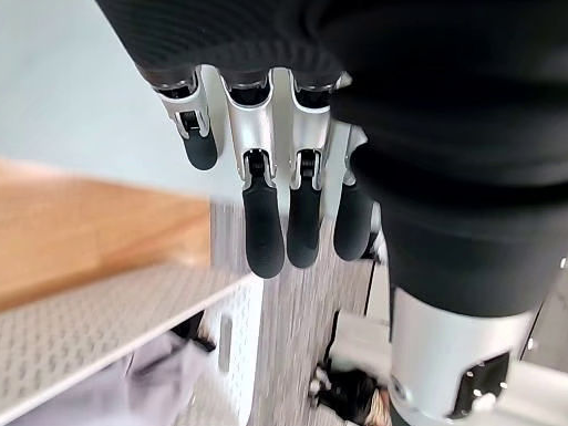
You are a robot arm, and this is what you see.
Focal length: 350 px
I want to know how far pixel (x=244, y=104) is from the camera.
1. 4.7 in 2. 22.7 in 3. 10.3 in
1
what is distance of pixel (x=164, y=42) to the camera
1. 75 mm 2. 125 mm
1
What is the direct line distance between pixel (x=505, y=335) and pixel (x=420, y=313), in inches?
0.6 in
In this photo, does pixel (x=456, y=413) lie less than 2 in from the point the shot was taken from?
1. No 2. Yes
1
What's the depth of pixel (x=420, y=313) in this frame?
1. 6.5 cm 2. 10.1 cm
1
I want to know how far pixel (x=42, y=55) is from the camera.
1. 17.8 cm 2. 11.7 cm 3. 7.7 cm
1
